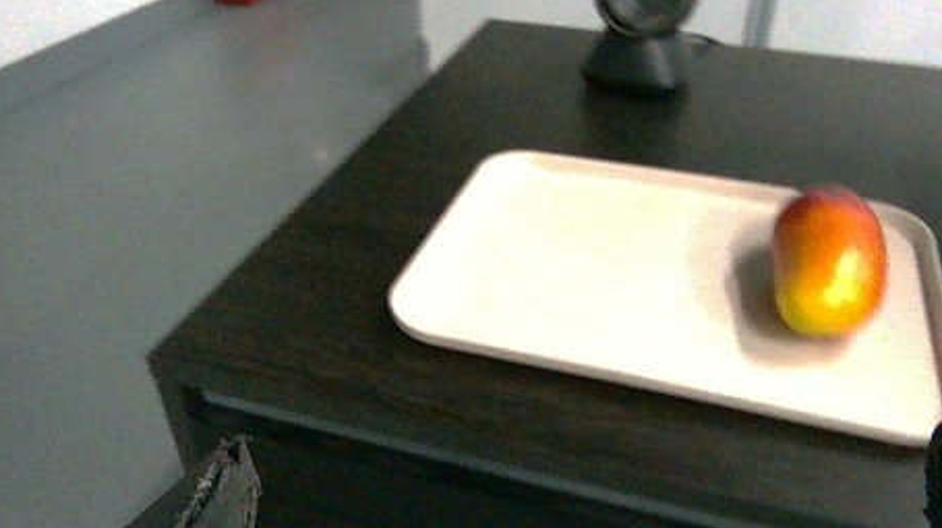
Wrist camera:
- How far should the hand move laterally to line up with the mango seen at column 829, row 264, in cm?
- 15.8cm right
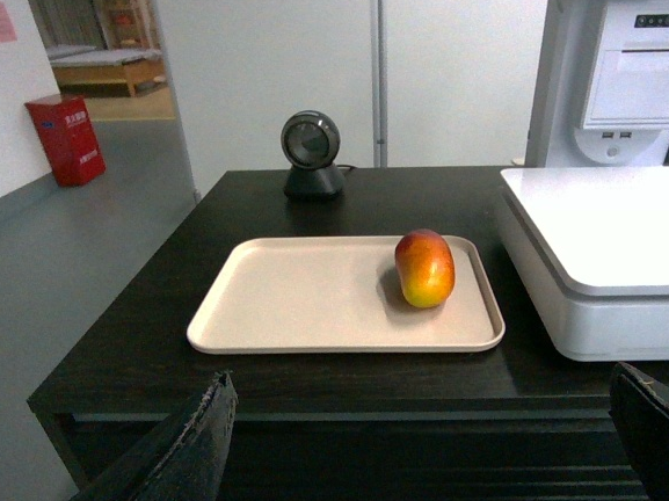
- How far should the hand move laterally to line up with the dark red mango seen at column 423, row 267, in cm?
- 3.8cm right
